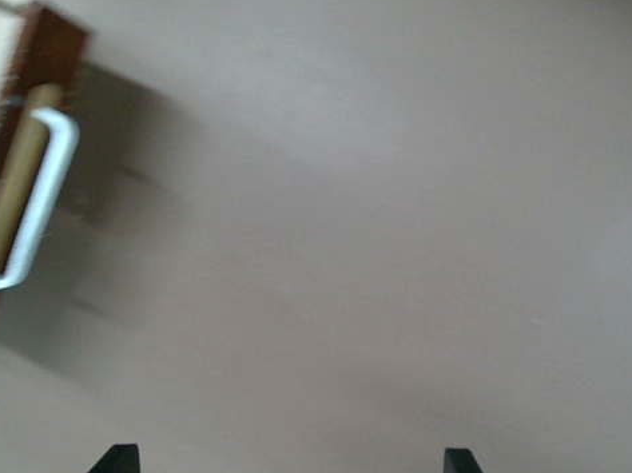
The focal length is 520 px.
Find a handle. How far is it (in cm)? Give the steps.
Location: (64, 131)
Opposite edges: (0, 288), (59, 111)
Size in pixels = sqrt((59 - 0)^2 + (288 - 111)^2) = 187 px
True size ≈ 16.8 cm
Distance = focal length * true size / size in pixels = 520 * 16.8 / 187 = 46.7 cm
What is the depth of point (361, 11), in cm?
53.5
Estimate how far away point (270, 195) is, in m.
0.57
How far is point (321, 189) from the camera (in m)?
0.56
